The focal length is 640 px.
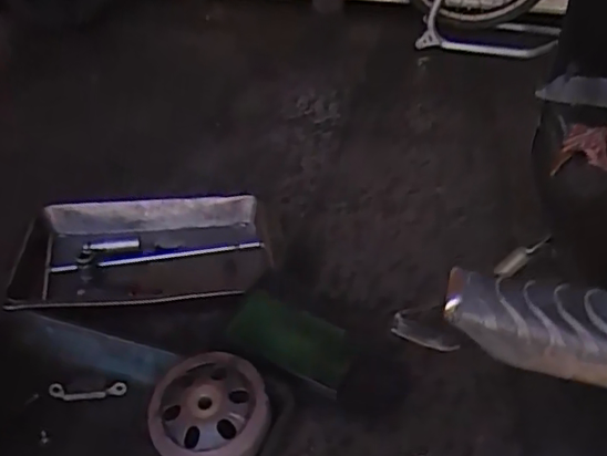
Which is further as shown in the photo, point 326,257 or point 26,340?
point 326,257

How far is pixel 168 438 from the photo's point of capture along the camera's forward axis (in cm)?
59.5

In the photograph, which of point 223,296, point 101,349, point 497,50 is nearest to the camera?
point 101,349

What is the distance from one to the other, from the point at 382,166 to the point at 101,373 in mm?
667

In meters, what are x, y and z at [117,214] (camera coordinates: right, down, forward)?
(-0.283, -0.021, 0.969)

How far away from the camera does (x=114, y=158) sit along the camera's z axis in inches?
63.13

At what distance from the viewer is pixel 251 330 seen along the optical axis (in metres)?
0.758

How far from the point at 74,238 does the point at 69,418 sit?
0.369 metres

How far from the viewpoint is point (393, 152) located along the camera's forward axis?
3.997ft

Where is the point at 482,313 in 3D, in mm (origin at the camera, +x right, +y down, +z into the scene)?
(62, 30, 219)

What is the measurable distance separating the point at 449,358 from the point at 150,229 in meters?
0.501

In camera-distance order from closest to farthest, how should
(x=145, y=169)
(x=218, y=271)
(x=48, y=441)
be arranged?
(x=48, y=441) → (x=218, y=271) → (x=145, y=169)

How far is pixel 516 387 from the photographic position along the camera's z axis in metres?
0.708

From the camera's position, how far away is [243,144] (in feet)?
4.480

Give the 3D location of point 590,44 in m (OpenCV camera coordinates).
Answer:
(0.324, -0.207, 0.719)

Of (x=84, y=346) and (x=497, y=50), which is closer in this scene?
(x=84, y=346)

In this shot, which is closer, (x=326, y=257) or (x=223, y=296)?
(x=223, y=296)

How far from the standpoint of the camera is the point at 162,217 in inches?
38.86

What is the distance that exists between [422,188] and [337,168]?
7.23 inches

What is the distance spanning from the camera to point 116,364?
72.0cm

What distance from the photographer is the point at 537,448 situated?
696mm

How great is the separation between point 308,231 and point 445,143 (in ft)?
1.343

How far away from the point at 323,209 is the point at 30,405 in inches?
20.41
